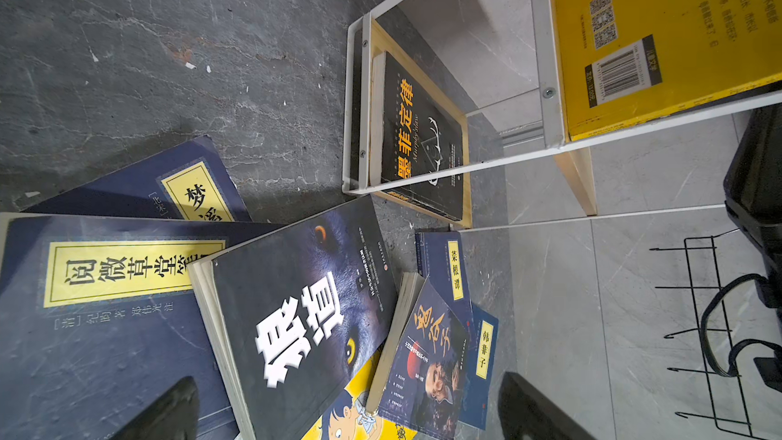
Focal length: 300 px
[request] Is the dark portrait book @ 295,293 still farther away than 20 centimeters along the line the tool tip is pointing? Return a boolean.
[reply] False
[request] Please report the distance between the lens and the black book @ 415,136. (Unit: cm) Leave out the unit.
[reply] 37.7
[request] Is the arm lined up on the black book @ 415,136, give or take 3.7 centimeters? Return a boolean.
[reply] False
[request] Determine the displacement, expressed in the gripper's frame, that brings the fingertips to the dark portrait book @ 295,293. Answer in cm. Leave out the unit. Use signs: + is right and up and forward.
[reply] -4.1, -6.4, 12.6
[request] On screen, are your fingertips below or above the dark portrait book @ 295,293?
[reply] Below
